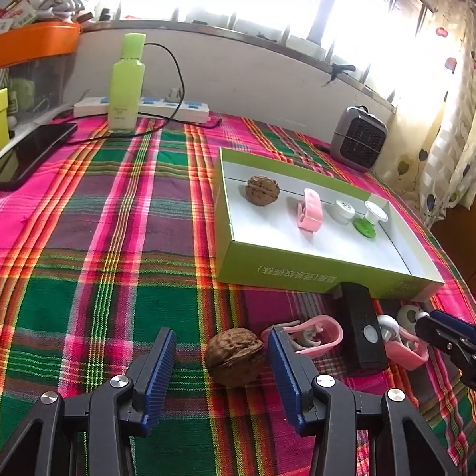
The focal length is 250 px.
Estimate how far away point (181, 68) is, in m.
0.439
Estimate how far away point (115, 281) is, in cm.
14.2
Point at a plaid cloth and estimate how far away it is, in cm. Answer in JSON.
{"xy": [46, 283], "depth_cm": 12.7}
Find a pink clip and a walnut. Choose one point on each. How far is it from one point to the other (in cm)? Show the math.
Pink clip: at (311, 211), depth ≈ 20.8 cm
Walnut: at (235, 355), depth ≈ 11.2 cm
Offset across the image ≈ 12.0 cm
Depth offset = 20.8 - 11.2 = 9.6 cm
Total distance = sqrt(offset across the image^2 + depth offset^2) = sqrt(12.0^2 + 9.6^2) = 15.4 cm
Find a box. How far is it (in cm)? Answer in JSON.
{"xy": [262, 249], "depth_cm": 13.7}
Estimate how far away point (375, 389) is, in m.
0.129
